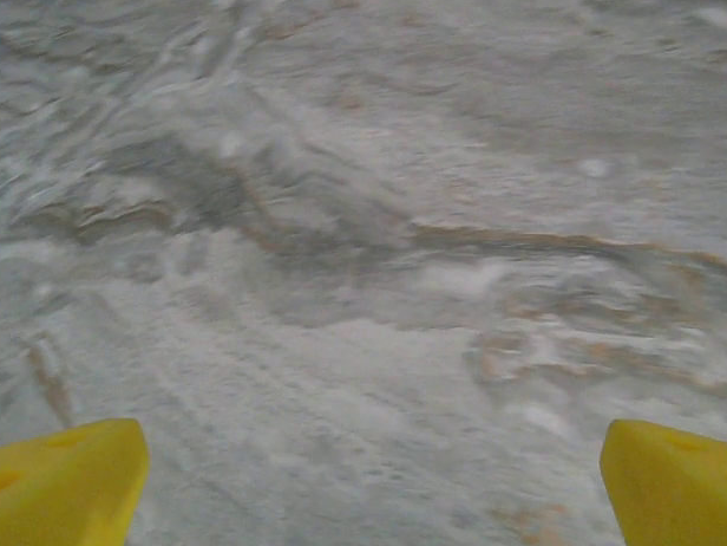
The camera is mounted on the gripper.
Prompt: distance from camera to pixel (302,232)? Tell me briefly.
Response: Somewhere near 217 mm.

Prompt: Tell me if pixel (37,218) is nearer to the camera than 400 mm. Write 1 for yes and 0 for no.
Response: 1

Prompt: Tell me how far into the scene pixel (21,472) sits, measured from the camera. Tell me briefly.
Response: Depth: 71 mm.

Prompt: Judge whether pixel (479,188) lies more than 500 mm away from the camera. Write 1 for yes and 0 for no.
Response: 0

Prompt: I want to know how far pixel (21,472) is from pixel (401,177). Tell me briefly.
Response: Somewhere around 183 mm.

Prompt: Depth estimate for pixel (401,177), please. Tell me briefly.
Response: It's about 221 mm away.

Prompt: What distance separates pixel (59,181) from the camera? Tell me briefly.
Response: It's 243 mm away.

